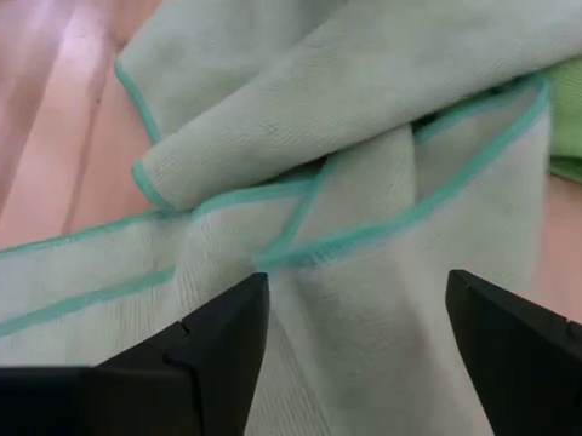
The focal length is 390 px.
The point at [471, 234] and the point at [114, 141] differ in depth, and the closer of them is the point at [471, 234].
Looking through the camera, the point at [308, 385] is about 14 cm away.
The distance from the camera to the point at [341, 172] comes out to 18 cm.
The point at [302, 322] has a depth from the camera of 14 cm.
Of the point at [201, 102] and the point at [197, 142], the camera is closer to the point at [197, 142].
